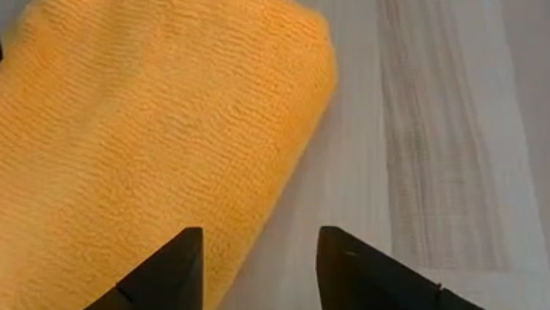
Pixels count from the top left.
**Question:** Please give the three-axis offset from the jaws to the orange towel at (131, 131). (Unit: centimetres) Number only. Count right and up and forward as positive.
**Answer:** (-3.5, +1.8, +4.2)

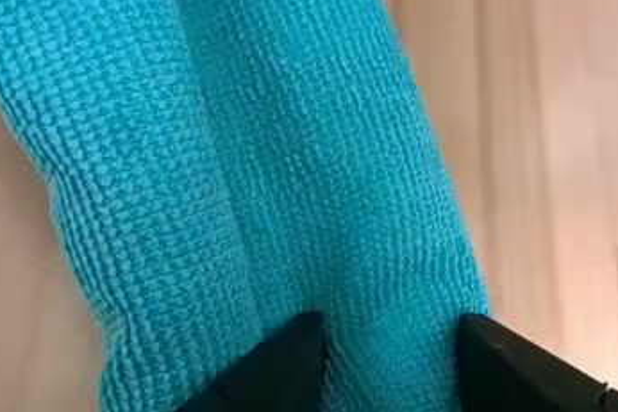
**Question:** Please give the three-axis offset from the jaws to the teal towel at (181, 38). (Unit: centimetres) Number only. Use signs: + is right and up and forward.
**Answer:** (-4.1, +5.4, +2.6)

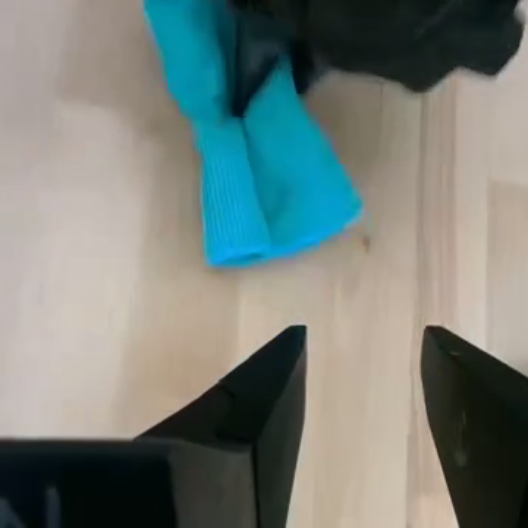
**Question:** Please give the three-axis offset from the jaws to the cloth at (282, 203). (Unit: centimetres) Number only. Use signs: + is right and up and forward.
**Answer:** (-3.0, +0.9, +12.2)

